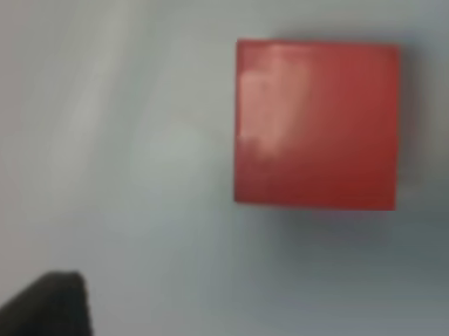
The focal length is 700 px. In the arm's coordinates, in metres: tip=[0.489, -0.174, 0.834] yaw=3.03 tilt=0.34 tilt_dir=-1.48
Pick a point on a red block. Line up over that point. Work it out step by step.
Red block: pixel (317, 125)
Going straight down, the gripper lands at: (346, 206)
Offset right in the picture ≈ -0.006 m
Offset up in the picture ≈ 0.026 m
Picture right, in the arm's axes = (cos(yaw), sin(yaw)) = (cos(3.03), sin(3.03)) = (-0.994, 0.111)
Picture up, in the arm's axes = (-sin(yaw), cos(yaw)) = (-0.111, -0.994)
Move = offset right × picture right + offset up × picture up = -0.006 × (-0.994, 0.111) + 0.026 × (-0.111, -0.994) = (0.003, -0.027) m
New position = tip + move = (0.489, -0.174) + (0.003, -0.027) = (0.492, -0.201) m
Length of the move = √(0.003² + (-0.027)²) = 0.027 m
Already lined up (within 0.02 m)? 0.027 ≥ 0.02, so no
